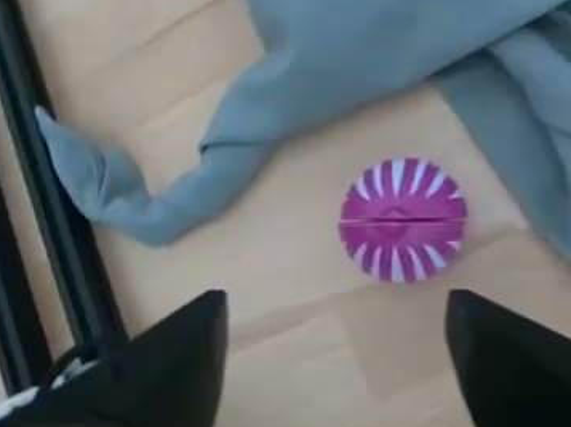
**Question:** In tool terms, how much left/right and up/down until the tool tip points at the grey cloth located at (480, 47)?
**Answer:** right: 7 centimeters, then up: 5 centimeters

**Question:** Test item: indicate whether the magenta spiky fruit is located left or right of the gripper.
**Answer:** right

